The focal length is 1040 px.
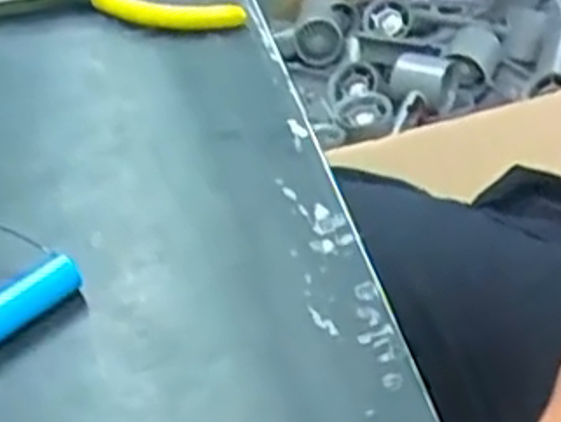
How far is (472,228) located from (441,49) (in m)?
0.715

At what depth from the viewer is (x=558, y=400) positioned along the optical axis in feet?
0.802

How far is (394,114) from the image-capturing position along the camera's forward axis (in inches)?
42.78

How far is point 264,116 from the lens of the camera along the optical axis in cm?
45.6

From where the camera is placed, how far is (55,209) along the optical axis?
42.1cm

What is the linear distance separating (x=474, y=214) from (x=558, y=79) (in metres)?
0.675

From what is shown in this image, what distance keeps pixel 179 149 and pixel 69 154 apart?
4.7cm

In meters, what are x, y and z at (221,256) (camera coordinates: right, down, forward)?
(-0.022, 0.017, 0.389)

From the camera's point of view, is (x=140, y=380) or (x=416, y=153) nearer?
(x=140, y=380)

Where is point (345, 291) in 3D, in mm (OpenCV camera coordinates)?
(23, 29, 373)

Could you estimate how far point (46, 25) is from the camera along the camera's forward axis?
0.540 metres

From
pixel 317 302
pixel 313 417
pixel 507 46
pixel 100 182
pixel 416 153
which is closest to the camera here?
pixel 313 417

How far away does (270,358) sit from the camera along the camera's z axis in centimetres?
35.2

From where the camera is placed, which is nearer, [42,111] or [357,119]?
[42,111]

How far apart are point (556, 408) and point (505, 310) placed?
19.3 centimetres

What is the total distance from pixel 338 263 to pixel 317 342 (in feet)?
0.124

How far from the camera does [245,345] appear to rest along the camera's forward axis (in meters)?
0.358

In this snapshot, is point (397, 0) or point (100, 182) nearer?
point (100, 182)

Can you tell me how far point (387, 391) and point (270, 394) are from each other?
0.126 ft

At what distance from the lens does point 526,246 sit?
45.6 centimetres

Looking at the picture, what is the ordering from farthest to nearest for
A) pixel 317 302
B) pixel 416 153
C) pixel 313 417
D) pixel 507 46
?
pixel 507 46 > pixel 416 153 > pixel 317 302 > pixel 313 417

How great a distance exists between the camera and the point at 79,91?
0.485 meters

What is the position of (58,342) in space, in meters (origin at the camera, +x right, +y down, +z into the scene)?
(-0.076, 0.045, 0.361)
